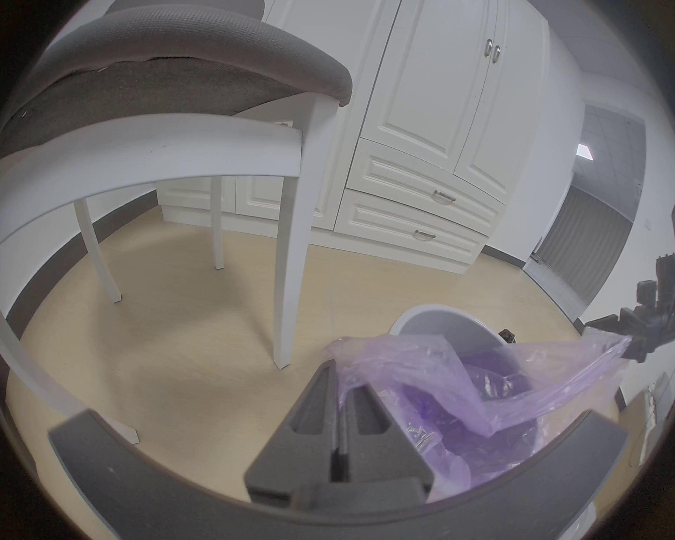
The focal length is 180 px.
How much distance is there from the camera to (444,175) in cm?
59.3

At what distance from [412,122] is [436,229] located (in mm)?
446

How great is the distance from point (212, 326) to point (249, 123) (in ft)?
1.368

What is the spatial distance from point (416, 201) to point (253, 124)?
0.695m

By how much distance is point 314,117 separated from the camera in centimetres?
11.3

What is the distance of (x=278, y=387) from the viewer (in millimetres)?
302

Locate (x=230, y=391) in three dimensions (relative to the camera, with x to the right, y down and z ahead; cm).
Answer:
(-19.6, 22.1, 26.7)

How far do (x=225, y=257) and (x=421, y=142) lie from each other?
0.792m

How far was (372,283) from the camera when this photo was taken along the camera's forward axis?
25.77 inches

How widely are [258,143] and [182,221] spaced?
84.4 centimetres

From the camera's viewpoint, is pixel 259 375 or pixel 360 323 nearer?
pixel 259 375

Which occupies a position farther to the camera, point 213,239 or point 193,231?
point 193,231

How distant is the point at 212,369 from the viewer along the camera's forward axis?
0.285 m

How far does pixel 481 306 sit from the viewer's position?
0.711 meters

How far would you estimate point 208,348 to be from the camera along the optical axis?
31.6 centimetres

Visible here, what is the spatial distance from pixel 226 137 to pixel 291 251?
4.58 inches

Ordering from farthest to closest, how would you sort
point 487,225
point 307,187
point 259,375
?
point 487,225 → point 259,375 → point 307,187

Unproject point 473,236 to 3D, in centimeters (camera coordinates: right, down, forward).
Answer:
(67.5, -17.0, 76.8)

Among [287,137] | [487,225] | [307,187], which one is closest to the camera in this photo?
[287,137]

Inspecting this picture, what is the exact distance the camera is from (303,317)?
455 millimetres

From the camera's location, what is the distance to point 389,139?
0.521 metres

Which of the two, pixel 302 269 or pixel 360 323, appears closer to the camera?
pixel 302 269

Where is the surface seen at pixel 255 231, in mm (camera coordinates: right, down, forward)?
(-342, -164, 710)
